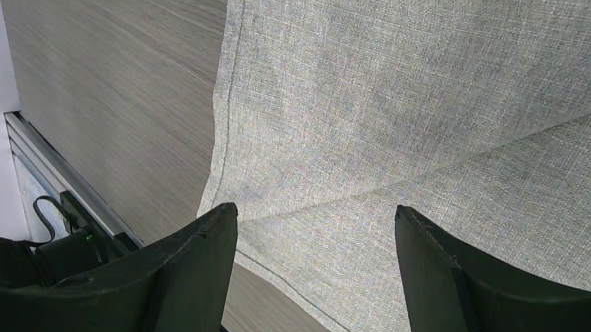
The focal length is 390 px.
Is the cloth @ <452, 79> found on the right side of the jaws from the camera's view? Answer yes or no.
yes

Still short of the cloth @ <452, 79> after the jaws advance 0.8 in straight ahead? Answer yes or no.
yes

